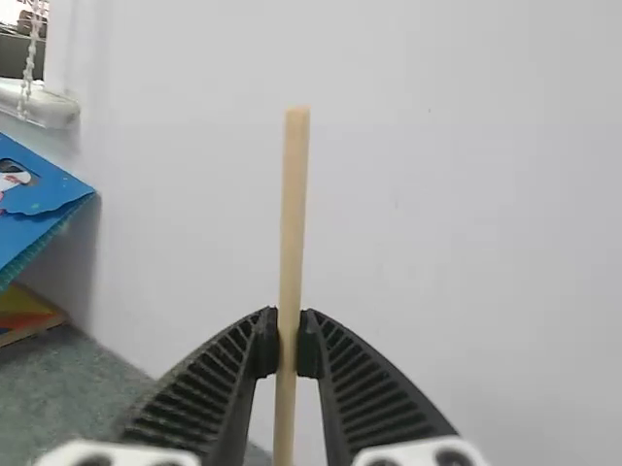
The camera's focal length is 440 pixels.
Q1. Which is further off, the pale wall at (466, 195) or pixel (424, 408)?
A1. The pale wall at (466, 195)

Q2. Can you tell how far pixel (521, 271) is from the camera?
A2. 30.1 cm

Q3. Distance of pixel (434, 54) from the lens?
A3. 29.6 cm

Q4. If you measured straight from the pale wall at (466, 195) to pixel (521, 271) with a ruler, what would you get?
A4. 6.3 cm

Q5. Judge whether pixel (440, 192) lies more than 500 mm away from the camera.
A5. Nope

